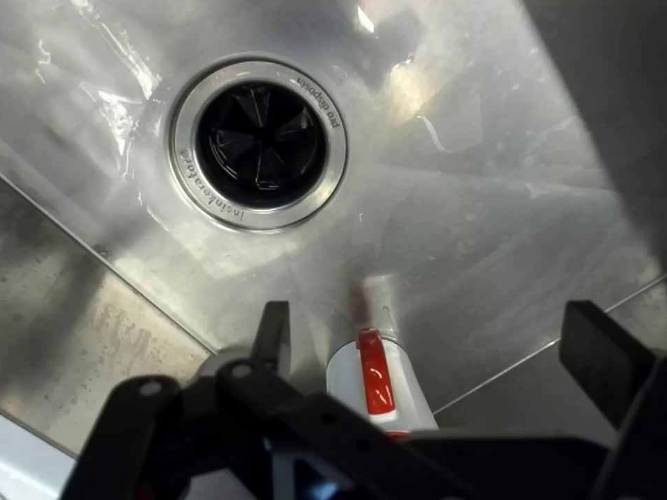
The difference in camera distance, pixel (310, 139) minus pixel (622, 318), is -7 centimeters.
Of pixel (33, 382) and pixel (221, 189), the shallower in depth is pixel (33, 382).
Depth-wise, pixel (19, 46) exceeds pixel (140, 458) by 21 centimeters.
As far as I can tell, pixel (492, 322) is 42 centimeters from the camera.
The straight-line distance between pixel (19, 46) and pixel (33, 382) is 19 centimeters.
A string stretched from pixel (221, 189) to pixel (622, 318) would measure 33 centimeters.
